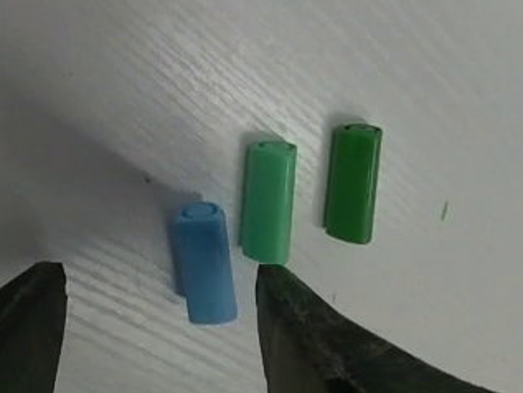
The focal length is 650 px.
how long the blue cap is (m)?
Roughly 0.032 m at its longest.

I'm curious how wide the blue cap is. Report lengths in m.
Just about 0.014 m.

